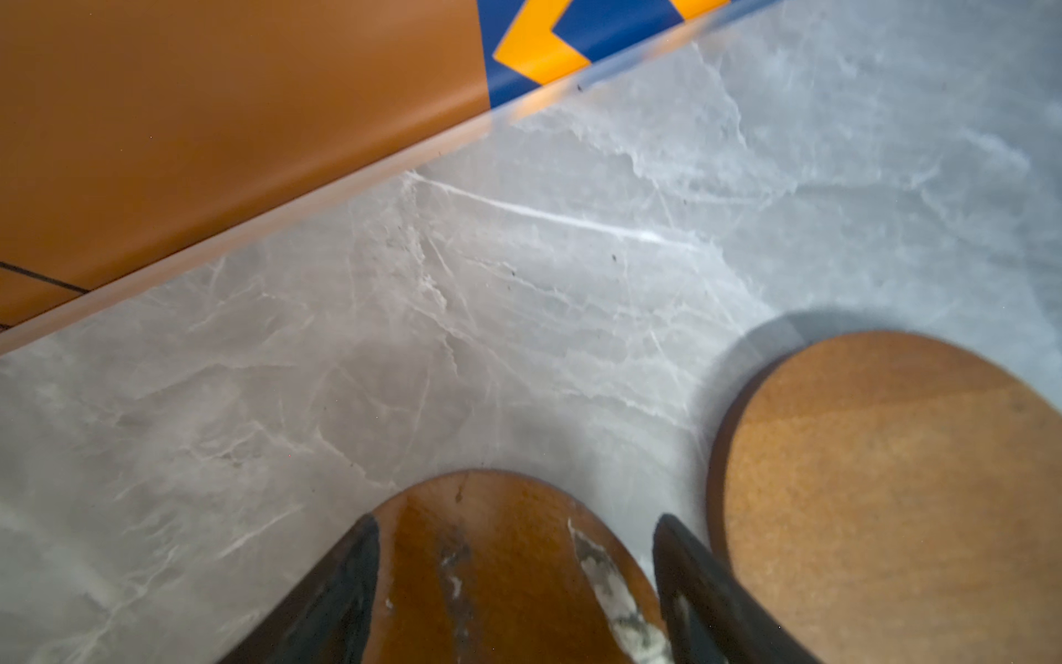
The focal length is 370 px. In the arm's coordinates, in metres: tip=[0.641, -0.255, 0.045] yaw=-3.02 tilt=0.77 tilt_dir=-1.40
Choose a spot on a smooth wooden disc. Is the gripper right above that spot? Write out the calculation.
Smooth wooden disc: at (886, 452)
Where the gripper would land: (516, 531)
Gap right in the picture: about 0.108 m
Gap up in the picture: about 0.019 m
Picture right, in the arm's axes = (cos(yaw), sin(yaw)) = (cos(-3.02), sin(-3.02)) = (-0.993, -0.121)
Picture up, in the arm's axes = (-sin(yaw), cos(yaw)) = (0.121, -0.993)
Move = gap right * picture right + gap up * picture up = 0.108 * (-0.993, -0.121) + 0.019 * (0.121, -0.993) = (-0.105, -0.032) m
Target = tip + move = (0.641, -0.255) + (-0.105, -0.032) = (0.536, -0.287) m
Length of the move = sqrt((-0.105)^2 + (-0.032)^2) = 0.110 m
Lined up (within 0.02 m)? 0.110 >= 0.02, so no
